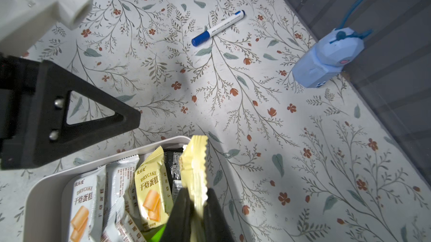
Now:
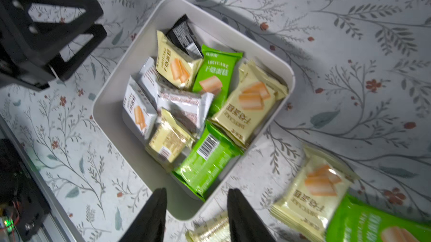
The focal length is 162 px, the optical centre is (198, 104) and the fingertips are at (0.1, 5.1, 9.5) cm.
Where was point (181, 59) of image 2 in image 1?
[162, 198]
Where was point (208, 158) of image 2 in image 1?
out of view
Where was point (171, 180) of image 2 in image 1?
out of view
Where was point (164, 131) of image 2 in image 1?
out of view
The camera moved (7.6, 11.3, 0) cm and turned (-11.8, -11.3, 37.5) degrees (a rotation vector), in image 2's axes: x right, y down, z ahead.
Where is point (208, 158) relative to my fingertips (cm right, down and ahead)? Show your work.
Match in image 1: out of view, so can't triangulate
Estimated depth ≈ 18.2 cm
Right of the camera ≈ 1.1 cm
Down from the camera ≈ 5.6 cm
Offset = (right, down, depth) - fingertips = (1.1, 5.6, 18.2) - (0.1, 5.1, 9.5) = (1.0, 0.5, 8.7) cm
Between the fingers? no
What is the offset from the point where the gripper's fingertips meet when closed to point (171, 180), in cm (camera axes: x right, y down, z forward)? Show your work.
Match in image 1: out of view, so can't triangulate
Estimated depth ≈ 22.0 cm
Right of the camera ≈ -3.7 cm
Down from the camera ≈ 9.6 cm
Offset = (right, down, depth) - fingertips = (-3.7, 9.6, 22.0) - (0.1, 5.1, 9.5) = (-3.8, 4.5, 12.5) cm
Between the fingers? no
